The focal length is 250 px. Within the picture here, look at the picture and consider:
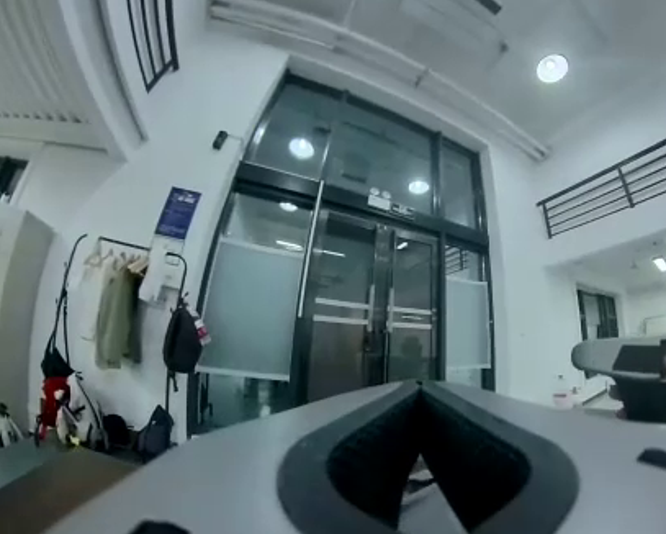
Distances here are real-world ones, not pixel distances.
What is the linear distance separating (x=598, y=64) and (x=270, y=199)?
16.906 ft

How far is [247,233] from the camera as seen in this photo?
8.475 feet

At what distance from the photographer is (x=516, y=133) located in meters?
3.225

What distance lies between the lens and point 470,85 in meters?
3.014

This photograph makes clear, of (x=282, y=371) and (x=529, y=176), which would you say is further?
(x=529, y=176)

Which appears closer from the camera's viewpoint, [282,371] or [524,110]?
[282,371]

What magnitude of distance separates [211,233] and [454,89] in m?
3.757

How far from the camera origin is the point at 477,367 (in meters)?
2.744

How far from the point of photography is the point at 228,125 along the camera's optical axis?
95.09 inches

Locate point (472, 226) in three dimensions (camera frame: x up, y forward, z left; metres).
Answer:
(0.630, 3.360, -2.108)

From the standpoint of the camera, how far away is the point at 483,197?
3421 mm

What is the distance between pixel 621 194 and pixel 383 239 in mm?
3650

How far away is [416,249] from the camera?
2931 mm

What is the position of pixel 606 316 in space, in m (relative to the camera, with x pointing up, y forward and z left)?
(-1.365, 3.599, -6.484)

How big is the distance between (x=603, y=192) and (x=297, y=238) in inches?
176.19

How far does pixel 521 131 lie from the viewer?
3.144m

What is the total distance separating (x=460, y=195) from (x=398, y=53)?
2.345m

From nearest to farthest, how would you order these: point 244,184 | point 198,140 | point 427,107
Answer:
point 198,140, point 244,184, point 427,107

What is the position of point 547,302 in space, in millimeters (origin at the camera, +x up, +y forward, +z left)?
(-603, 2884, -3273)

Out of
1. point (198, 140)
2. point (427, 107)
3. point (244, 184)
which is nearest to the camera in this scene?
point (198, 140)

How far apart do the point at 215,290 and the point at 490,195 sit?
392.8cm

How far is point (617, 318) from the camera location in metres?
3.732
